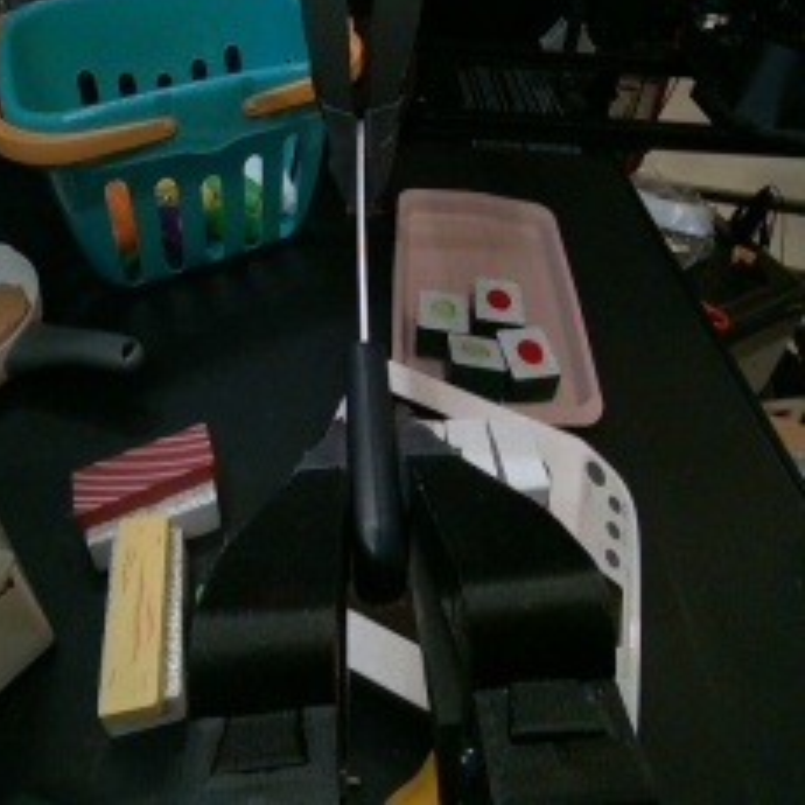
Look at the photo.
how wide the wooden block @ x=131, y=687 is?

2.6 centimeters

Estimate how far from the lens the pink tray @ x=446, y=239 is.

45.6 centimeters

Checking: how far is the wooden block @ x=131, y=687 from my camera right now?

22.0 centimeters

